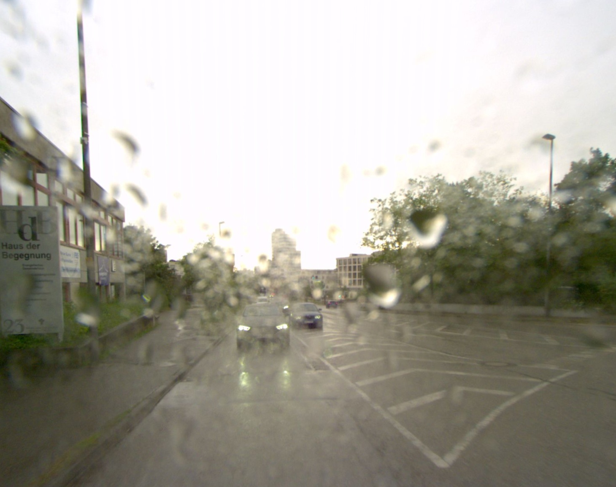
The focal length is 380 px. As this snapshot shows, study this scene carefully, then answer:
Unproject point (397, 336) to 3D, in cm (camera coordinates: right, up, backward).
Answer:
(368, -387, -1577)

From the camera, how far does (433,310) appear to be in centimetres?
3868

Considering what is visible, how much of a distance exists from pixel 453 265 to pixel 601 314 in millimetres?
14398

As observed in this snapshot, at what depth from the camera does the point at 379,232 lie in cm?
5115

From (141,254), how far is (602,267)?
36.8 meters

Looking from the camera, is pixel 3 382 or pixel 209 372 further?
pixel 209 372

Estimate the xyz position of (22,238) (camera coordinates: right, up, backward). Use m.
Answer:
(-6.62, 0.10, -8.61)

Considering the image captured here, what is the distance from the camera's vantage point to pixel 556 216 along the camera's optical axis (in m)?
26.8

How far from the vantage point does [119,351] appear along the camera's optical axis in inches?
449

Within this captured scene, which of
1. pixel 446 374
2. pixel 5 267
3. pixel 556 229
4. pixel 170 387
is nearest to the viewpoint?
pixel 170 387

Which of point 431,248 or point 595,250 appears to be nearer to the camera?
point 595,250

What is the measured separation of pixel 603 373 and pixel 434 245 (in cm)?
3055

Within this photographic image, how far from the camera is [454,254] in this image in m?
33.9

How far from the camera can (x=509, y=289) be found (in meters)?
30.6

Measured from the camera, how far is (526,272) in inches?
1009

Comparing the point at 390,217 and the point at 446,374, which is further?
the point at 390,217

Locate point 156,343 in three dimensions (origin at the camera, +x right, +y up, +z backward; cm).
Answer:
(-565, -370, -1349)

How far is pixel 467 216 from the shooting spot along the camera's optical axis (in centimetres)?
3621

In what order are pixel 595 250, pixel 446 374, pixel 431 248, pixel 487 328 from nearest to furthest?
pixel 446 374
pixel 487 328
pixel 595 250
pixel 431 248

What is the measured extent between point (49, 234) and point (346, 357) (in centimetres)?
812

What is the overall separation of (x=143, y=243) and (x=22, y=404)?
33.4 meters

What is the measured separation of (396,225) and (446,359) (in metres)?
36.3

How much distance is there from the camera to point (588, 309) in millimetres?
20690
